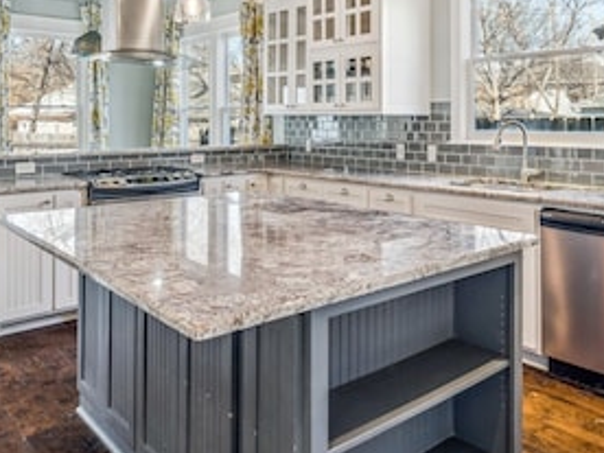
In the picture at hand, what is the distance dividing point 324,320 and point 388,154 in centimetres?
328

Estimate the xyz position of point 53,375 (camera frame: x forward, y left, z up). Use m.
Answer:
(3.54, 1.22, -0.72)

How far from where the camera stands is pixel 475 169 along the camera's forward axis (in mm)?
3967

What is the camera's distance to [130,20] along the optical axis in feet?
14.2

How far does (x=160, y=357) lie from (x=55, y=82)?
6299 mm

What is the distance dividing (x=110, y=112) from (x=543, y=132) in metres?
5.70

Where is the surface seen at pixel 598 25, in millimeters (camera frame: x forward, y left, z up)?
(3224, -1690, 1140)

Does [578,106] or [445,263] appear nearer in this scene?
[445,263]

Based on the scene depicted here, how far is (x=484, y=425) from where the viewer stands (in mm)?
2150

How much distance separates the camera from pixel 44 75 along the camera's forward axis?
24.8 ft

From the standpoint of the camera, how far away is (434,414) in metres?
2.18

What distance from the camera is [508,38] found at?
147 inches

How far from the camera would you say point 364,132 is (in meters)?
4.88

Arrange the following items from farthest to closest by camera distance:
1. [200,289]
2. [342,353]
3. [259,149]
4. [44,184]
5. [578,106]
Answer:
[259,149]
[44,184]
[578,106]
[342,353]
[200,289]

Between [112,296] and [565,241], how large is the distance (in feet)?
6.41

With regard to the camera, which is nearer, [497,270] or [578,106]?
[497,270]

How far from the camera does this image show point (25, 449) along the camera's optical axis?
2800mm

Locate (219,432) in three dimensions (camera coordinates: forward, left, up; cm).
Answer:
(187, 21, -55)

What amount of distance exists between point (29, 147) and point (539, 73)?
608 centimetres

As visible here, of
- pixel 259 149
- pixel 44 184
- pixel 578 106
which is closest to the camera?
pixel 578 106

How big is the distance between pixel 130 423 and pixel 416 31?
2950 millimetres

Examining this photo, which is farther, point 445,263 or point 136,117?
point 136,117

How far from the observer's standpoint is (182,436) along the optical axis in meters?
2.10
